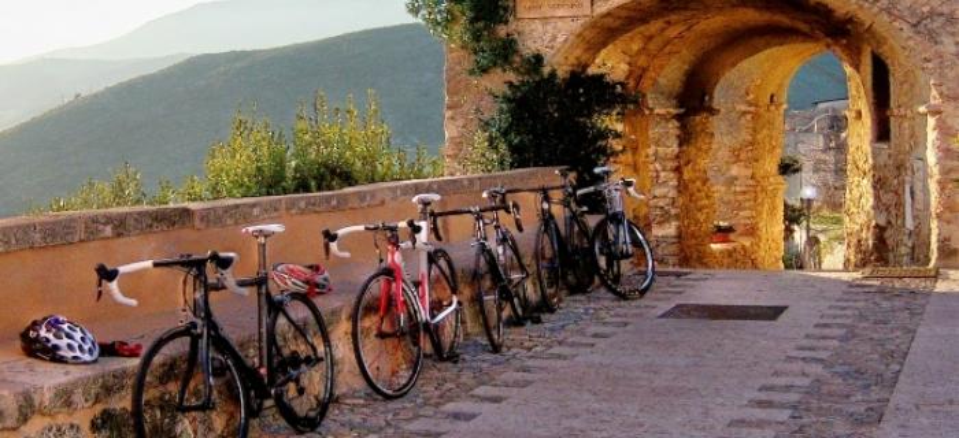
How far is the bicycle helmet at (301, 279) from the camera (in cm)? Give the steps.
Opposite edges: (271, 277), (330, 279)
True size ≈ 31.2 cm
Size in pixels = √((330 − 271)² + (279 − 277)²) = 59 px
Focal length ≈ 1290 px
Depth = focal length × true size ÷ size in pixels = 1290 × 31.2 ÷ 59 = 682.2 cm
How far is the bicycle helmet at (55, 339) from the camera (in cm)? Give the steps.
Opposite edges: (19, 335), (99, 346)
True size ≈ 31.4 cm
Size in pixels = √((99 − 19)² + (346 − 335)²) = 81 px
Depth = focal length × true size ÷ size in pixels = 1290 × 31.4 ÷ 81 = 500.1 cm
